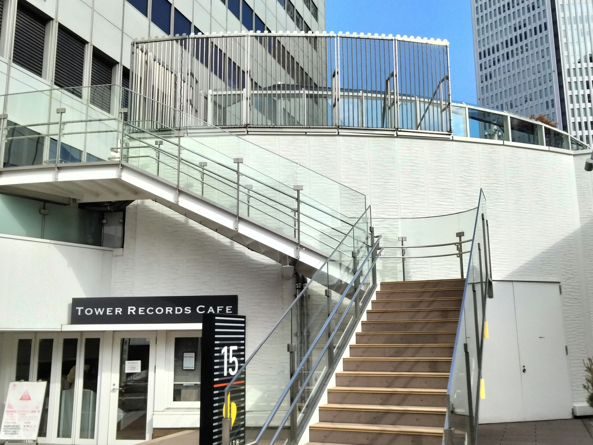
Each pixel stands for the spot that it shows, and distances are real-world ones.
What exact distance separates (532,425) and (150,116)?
333 inches

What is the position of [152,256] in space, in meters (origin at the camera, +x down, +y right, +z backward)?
(0.60, -2.58, -10.33)

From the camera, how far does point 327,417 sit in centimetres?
611

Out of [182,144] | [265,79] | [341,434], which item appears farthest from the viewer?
[265,79]

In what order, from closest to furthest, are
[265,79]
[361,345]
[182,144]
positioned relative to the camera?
[361,345] < [182,144] < [265,79]

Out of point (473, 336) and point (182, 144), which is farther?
point (182, 144)

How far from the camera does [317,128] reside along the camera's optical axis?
1087 cm

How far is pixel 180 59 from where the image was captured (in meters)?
11.8

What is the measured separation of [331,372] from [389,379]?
2.16ft

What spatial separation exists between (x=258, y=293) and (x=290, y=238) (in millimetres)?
1634

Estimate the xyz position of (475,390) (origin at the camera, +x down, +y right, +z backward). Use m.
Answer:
(1.60, 1.71, -5.56)

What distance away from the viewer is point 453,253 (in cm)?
938

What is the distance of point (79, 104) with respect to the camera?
934 centimetres

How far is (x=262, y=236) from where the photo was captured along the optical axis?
28.9ft

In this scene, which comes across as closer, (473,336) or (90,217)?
(473,336)

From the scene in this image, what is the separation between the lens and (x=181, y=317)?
376 inches

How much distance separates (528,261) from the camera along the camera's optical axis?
34.5 ft

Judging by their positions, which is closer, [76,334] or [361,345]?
[361,345]

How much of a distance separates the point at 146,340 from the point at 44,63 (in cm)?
673

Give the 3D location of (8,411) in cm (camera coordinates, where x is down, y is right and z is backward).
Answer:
(305, -466, -931)

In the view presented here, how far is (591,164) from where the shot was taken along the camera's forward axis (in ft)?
26.6

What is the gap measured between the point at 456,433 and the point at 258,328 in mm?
5635

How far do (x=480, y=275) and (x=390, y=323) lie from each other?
1.30 metres
